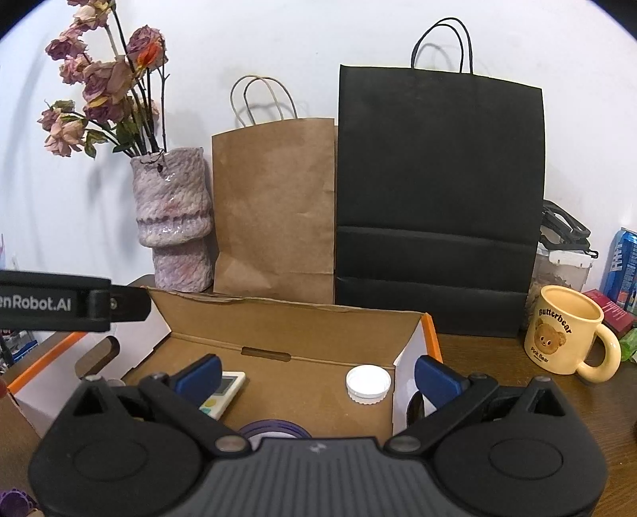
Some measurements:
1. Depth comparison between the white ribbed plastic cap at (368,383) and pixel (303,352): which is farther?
pixel (303,352)
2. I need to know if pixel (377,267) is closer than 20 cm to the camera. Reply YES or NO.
NO
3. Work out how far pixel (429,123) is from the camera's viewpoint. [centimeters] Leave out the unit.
27.7
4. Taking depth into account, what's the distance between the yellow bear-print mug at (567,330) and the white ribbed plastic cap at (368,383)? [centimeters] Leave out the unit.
23.2
